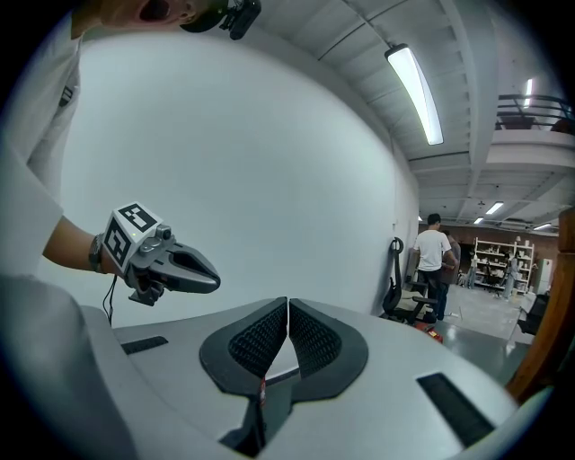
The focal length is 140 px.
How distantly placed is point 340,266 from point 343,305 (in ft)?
1.21

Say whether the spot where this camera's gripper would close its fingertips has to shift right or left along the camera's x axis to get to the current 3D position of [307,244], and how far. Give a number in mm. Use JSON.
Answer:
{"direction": "right", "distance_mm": 111}

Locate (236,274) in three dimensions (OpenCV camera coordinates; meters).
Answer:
(-0.215, 0.183, 0.534)

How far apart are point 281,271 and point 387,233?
4.291ft

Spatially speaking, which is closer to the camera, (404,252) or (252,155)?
(252,155)

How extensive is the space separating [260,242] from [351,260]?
2.364 ft

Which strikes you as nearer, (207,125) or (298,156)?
(207,125)

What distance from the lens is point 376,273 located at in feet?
4.05

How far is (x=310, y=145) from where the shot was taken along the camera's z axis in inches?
26.75

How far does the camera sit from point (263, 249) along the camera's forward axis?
58.9cm

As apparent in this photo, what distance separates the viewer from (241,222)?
0.53 meters

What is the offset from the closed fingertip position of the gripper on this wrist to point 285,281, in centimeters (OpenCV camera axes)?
(-0.8, 20.4, 55.4)

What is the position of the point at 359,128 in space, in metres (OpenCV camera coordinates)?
(0.629, -0.902, 0.943)

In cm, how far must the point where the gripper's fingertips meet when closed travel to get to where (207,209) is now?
47.7

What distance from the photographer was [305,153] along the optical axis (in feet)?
2.18

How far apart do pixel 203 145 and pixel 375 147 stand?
1443mm

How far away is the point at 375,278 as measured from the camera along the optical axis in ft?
4.02

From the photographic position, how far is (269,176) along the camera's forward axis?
0.57 m

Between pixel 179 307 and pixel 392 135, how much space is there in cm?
270.5

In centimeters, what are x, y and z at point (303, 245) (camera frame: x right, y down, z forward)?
(7.8, 7.9, 70.0)

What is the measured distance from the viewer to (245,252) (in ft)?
1.80

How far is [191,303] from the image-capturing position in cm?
44.2

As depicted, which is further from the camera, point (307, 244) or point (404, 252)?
point (404, 252)

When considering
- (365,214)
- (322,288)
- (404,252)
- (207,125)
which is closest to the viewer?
(207,125)

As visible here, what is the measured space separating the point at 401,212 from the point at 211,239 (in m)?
2.16

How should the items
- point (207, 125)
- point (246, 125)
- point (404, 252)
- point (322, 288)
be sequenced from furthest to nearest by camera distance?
point (404, 252), point (322, 288), point (246, 125), point (207, 125)

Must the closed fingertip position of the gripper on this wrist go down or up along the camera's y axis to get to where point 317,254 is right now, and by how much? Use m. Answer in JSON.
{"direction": "down", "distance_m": 0.085}
